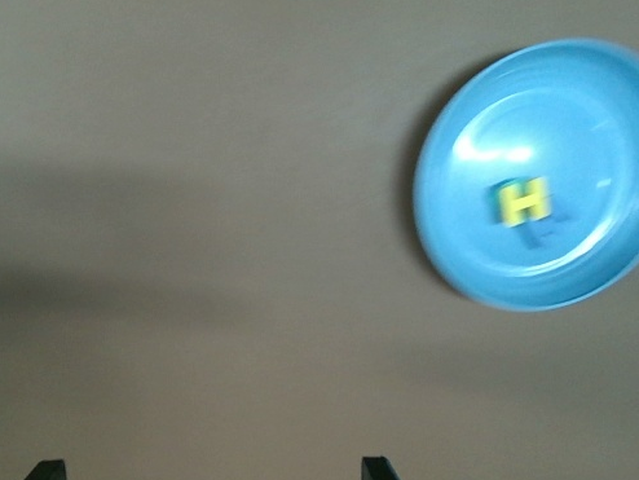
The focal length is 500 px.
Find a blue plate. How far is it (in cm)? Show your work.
Position in the image: (537, 180)
Edges: (536, 45), (536, 309)
Size in pixels = 309 - 45 = 264 px
Physical size: about 19.6 cm
Distance = focal length * physical size / size in pixels = 500 * 19.6 / 264 = 37.1 cm
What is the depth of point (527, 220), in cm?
39.1
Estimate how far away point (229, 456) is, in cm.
45.5
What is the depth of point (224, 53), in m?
0.369
